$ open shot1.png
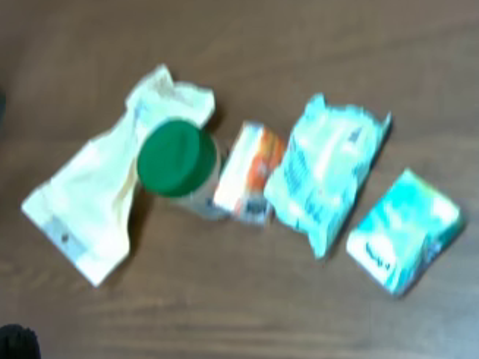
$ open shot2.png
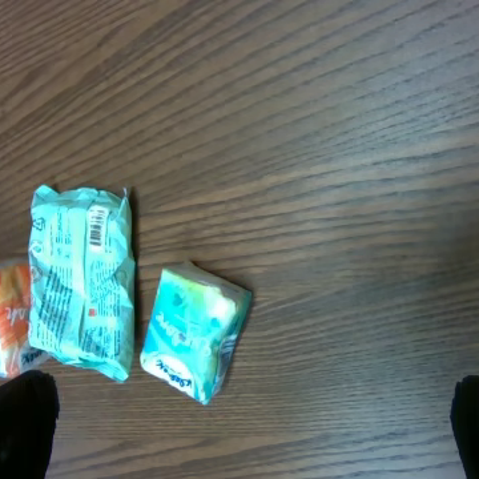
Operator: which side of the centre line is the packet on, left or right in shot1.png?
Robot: right
